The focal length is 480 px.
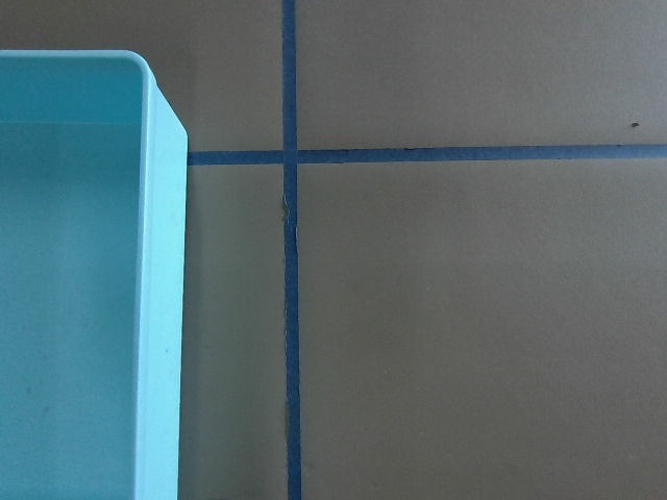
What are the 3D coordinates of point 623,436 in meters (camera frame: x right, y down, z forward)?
(0.217, 0.142, 0.361)

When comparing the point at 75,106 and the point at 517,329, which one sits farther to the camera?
the point at 517,329

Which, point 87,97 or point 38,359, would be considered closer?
point 87,97

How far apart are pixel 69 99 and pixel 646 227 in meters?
0.43

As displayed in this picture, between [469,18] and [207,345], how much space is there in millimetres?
319

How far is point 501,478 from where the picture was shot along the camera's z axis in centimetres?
35.8

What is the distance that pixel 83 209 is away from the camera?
356 millimetres

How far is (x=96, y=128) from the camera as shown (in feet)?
1.18

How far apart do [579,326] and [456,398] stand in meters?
0.11

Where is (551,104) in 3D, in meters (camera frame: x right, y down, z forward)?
(0.166, -0.110, 0.369)

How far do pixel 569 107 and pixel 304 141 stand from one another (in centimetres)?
20.5

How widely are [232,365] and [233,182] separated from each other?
136mm

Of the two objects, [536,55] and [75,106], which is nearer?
[75,106]

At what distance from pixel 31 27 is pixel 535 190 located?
402mm

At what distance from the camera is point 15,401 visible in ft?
1.15

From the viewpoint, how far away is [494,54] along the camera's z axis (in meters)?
0.37

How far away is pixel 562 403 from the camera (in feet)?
1.19

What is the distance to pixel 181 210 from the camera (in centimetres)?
34.2

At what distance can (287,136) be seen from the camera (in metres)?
0.36

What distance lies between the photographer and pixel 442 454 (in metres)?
0.36

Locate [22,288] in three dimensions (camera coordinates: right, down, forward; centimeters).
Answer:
(-22.9, 2.9, 35.3)
